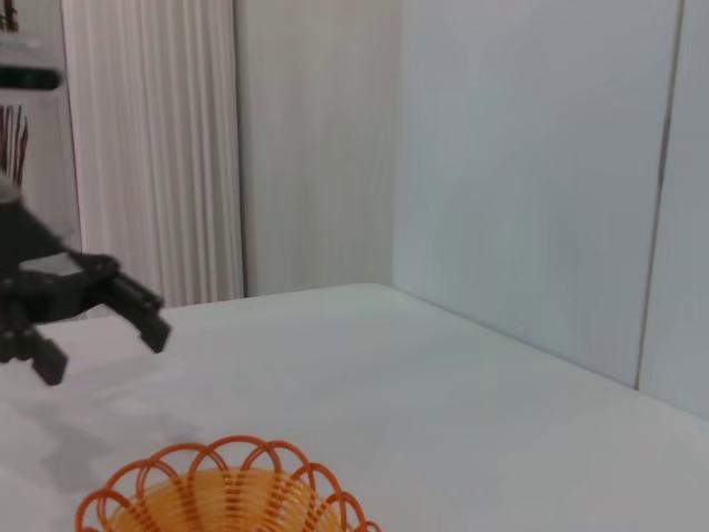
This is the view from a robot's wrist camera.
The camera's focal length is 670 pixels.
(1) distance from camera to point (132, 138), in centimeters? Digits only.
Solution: 163.4
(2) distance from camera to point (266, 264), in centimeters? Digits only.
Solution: 162.8
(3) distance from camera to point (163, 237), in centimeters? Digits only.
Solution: 173.1
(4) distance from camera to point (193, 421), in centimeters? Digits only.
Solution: 51.2
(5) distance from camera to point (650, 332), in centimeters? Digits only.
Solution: 56.1
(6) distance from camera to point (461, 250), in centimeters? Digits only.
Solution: 78.3
